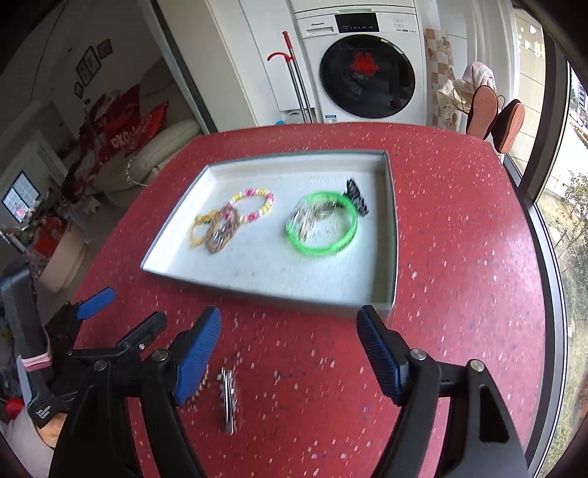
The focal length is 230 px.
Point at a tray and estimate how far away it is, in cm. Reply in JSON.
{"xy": [260, 264], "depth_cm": 24.1}
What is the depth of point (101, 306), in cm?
18.8
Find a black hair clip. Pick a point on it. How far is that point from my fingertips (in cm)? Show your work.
Where the fingertips would meet: pixel (289, 313), depth ≈ 12.9 cm
Black hair clip: pixel (352, 193), depth ≈ 23.3 cm
Ahead = object depth − fingertip depth = 23.3 − 12.9 = 10.4 cm
Right of the fingertips ≈ 6.9 cm
Down from the fingertips ≈ -9.9 cm
Distance = √(ahead² + right² + down²) = √(10.4² + 6.9² + (-9.9)²) = 15.9 cm
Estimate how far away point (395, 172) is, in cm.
27.7
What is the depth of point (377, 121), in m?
1.021
